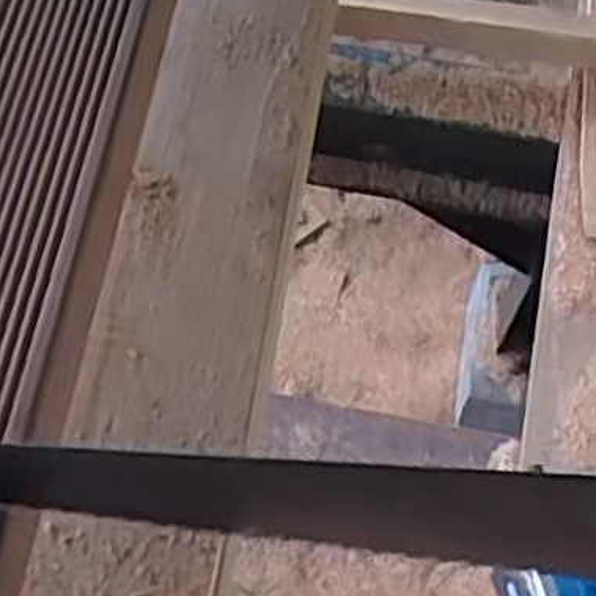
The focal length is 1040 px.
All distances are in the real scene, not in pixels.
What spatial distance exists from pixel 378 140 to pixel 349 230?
34.75 inches

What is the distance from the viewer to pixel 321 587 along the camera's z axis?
1.944 m

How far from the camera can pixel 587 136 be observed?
1239 mm

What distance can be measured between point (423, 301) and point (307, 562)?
0.569 metres

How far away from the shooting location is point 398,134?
54.71 inches

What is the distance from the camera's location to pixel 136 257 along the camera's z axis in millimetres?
504

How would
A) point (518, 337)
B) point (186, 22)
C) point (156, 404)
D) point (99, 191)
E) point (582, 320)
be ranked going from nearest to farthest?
point (99, 191) < point (156, 404) < point (186, 22) < point (582, 320) < point (518, 337)

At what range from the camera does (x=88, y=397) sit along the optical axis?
18.50 inches

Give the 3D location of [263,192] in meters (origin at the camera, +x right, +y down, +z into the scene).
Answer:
(-0.018, -0.053, 0.523)

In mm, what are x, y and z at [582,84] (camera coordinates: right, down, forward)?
(365, -274, 1310)

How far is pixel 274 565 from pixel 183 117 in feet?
4.982

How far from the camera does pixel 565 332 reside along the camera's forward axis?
1.141 m

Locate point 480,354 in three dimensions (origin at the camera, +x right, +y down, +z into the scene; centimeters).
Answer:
(34.1, 10.5, 194.7)

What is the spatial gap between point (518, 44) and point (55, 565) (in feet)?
3.377

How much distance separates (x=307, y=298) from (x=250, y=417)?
1770 mm

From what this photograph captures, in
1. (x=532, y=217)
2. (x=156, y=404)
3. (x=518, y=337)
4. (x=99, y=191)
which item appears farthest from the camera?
(x=518, y=337)

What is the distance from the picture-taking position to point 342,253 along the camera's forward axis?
2293 mm

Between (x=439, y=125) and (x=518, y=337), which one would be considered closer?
(x=439, y=125)

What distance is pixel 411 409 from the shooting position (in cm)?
210.5

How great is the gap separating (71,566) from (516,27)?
1011 millimetres

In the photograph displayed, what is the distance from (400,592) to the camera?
1937mm

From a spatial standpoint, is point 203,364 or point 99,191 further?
point 203,364
